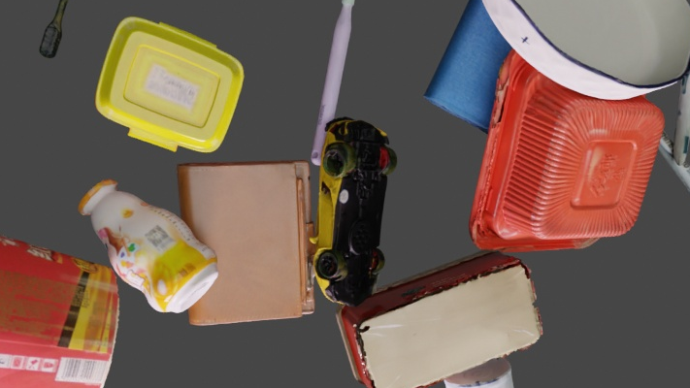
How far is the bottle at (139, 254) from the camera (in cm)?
67.5
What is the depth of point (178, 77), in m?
0.608
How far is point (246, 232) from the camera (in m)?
0.713
